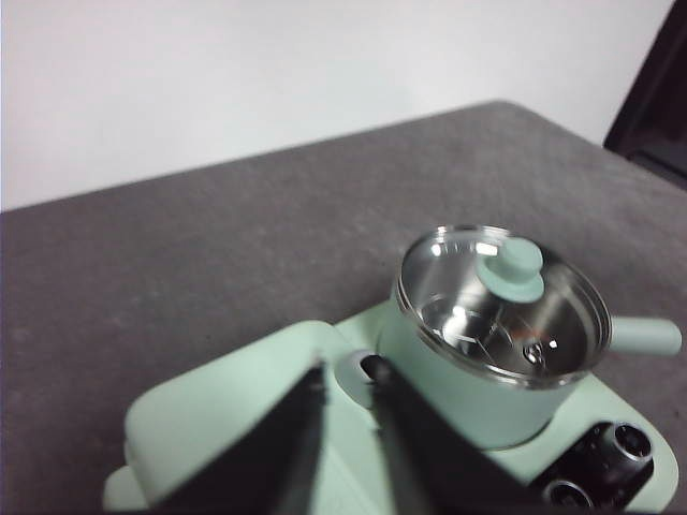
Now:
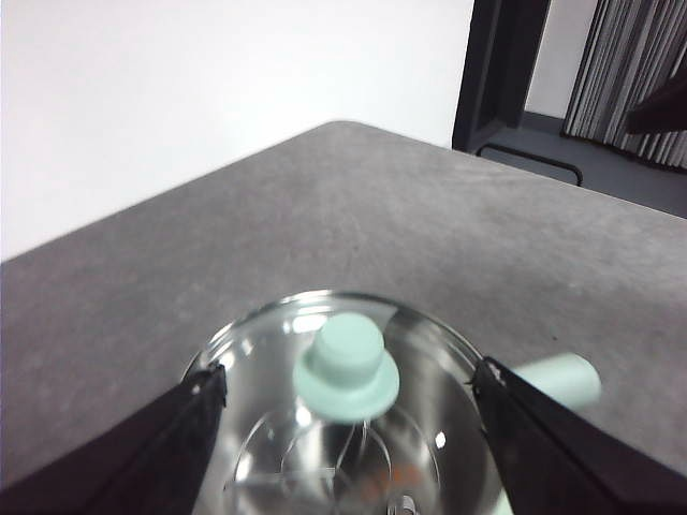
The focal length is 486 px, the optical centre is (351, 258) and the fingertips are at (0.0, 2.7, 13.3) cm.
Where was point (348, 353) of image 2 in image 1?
[519, 261]
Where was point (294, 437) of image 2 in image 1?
[448, 317]
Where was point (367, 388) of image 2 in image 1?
[523, 285]
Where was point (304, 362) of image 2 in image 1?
[484, 263]
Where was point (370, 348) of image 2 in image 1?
[536, 261]
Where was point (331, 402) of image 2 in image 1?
[499, 286]
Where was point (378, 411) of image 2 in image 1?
[525, 301]
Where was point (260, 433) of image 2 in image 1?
[431, 305]
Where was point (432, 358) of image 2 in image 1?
[559, 290]
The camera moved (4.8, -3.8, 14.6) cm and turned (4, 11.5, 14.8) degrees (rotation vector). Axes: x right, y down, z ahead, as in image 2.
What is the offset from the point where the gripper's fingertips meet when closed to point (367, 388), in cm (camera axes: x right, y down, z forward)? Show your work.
Same point in image 1: (523, 285)
Lens distortion: small
Corrected for the turn = (523, 285) rotated by (-4, -11.5, -14.8) degrees = (426, 286)
Disparity in y = 286 − 388 = -102 px
Pixels from centre = 286 − 258 = 28 px
Depth = (focal length × move down − pixels from centre × move ahead) ÷ disparity = (486 × (-3.8) − 28 × 14.6) ÷ (-102) = (-1846.8 − 408.8) ÷ (-102) = -2255.6 ÷ (-102) = 22.1 cm
Right of the camera = (x − centre x) × depth ÷ focal length = (367 − 351) × 22.1 ÷ 486 = 0.7 cm
Down from the camera = (y − centre y) × depth ÷ focal length = (388 − 258) × 22.1 ÷ 486 = 5.9 cm
From the fingertips = (right, down, depth) − fingertips = (0.7, 5.9, 22.1) − (0.0, 2.7, 13.3) = (0.7, 3.2, 8.8) cm
Between the fingers? no
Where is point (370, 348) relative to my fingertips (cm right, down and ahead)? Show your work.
Same point in image 1: (536, 261)
Lens distortion: small
Corrected for the turn = (536, 261) rotated by (-4, -11.5, -14.8) degrees = (431, 261)
Disparity in y = 261 − 348 = -87 px
Pixels from centre = 261 − 258 = 3 px
Depth = (focal length × move down − pixels from centre × move ahead) ÷ disparity = (486 × (-3.8) − 3 × 14.6) ÷ (-87) = (-1846.8 − 43.8) ÷ (-87) = -1890.6 ÷ (-87) = 21.7 cm
Right of the camera = (x − centre x) × depth ÷ focal length = (370 − 351) × 21.7 ÷ 486 = 0.8 cm
Down from the camera = (y − centre y) × depth ÷ focal length = (348 − 258) × 21.7 ÷ 486 = 4.0 cm
From the fingertips = (right, down, depth) − fingertips = (0.8, 4.0, 21.7) − (0.0, 2.7, 13.3) = (0.8, 1.3, 8.4) cm
Between the fingers? no
